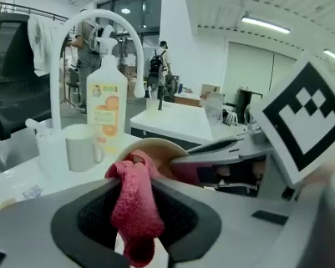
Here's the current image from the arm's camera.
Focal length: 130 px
I'd like the distance from the camera to the bowl near (159,150). Give it in millimetres. Return JSON. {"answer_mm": 182}
The cloth near (134,209) — depth? Give it in millimetres. Return JSON. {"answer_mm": 82}
So how far away from us is pixel (231,97) in this picture? Give it in millimetres. Return JSON. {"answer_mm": 4452}
